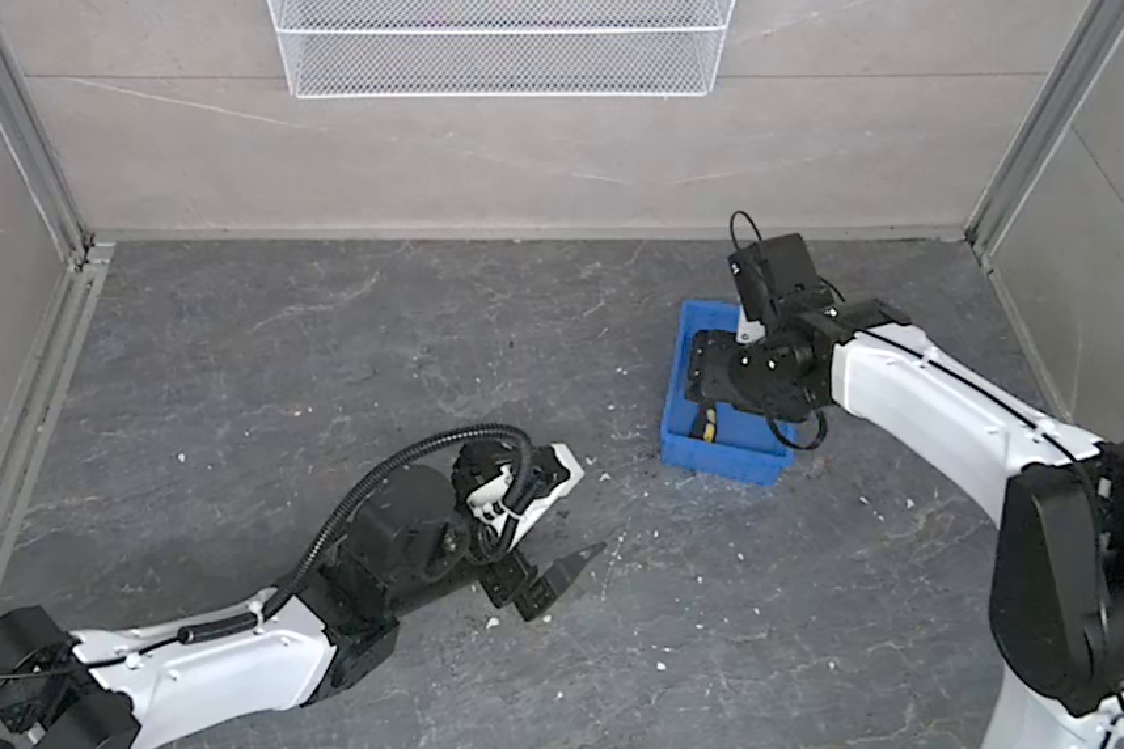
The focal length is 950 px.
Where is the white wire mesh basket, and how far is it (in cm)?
(349, 26), 95.9 cm
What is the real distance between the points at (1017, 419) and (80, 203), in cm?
109.6
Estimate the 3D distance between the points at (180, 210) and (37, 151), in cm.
18.2
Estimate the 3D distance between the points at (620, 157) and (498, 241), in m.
0.185
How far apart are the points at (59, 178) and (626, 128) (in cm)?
70.2
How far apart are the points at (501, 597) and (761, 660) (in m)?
0.296
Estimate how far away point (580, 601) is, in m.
0.922
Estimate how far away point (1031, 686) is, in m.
0.530
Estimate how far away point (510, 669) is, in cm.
88.0
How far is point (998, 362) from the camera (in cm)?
112.2
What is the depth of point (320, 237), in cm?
124.5
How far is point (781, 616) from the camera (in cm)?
91.7
